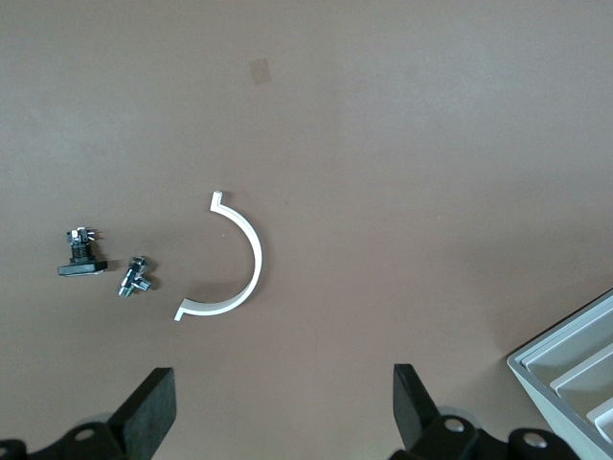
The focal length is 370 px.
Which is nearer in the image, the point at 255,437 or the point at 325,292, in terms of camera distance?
the point at 325,292

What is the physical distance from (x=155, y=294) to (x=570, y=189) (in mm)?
622

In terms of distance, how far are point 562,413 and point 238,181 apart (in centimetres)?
51.1

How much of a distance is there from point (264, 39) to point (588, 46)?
1.407 ft

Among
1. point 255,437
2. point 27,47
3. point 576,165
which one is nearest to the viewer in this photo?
point 27,47

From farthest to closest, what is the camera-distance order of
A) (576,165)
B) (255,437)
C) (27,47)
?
(255,437)
(576,165)
(27,47)

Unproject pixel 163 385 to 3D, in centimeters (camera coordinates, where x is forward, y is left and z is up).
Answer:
(13.8, 5.5, -5.7)

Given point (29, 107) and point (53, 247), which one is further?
point (53, 247)

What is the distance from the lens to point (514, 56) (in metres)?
0.490

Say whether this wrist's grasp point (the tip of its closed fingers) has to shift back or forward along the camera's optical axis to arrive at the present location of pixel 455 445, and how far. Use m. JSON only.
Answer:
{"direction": "back", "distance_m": 0.068}

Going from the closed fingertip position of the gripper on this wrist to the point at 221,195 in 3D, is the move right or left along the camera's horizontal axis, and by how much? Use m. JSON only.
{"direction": "left", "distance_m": 0.111}

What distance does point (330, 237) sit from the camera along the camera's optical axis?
0.535m

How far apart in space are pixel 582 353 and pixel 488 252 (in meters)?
0.212

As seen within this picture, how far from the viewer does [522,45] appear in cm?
48.8

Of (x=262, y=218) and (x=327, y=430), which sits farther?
(x=327, y=430)

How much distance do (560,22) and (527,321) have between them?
42.3 centimetres

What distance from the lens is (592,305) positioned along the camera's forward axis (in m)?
0.561

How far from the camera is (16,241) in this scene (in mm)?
520

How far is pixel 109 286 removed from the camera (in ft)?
1.770

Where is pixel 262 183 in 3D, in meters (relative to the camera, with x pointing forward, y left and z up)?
(0.516, 0.065, 0.070)

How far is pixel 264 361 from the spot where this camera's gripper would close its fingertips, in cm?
43.5

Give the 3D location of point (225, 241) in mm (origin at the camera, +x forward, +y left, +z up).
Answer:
(532, 120, -11)

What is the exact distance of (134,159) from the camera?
503mm

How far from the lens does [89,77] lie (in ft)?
1.568

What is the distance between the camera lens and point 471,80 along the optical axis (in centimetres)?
49.5

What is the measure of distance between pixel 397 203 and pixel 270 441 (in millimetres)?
434

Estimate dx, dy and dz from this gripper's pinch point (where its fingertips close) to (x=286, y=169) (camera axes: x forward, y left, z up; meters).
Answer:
(0.348, 0.021, 0.152)
